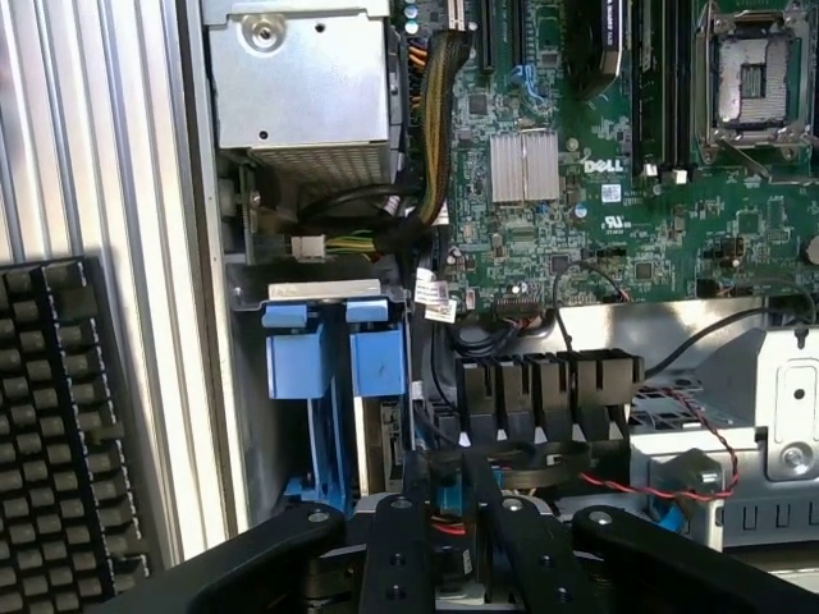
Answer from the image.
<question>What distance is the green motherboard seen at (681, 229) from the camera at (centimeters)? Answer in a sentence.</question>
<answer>The camera sees the green motherboard seen at (681, 229) at a depth of 34 cm.</answer>
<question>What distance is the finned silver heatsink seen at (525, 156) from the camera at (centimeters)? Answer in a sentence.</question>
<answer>The camera sees the finned silver heatsink seen at (525, 156) at a depth of 32 cm.</answer>
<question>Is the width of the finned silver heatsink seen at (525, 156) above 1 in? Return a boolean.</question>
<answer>true</answer>
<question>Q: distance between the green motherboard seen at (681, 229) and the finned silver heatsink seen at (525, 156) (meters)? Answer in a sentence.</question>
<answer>The estimated distance from the finned silver heatsink seen at (525, 156) to the green motherboard seen at (681, 229) is 0.12 m.</answer>
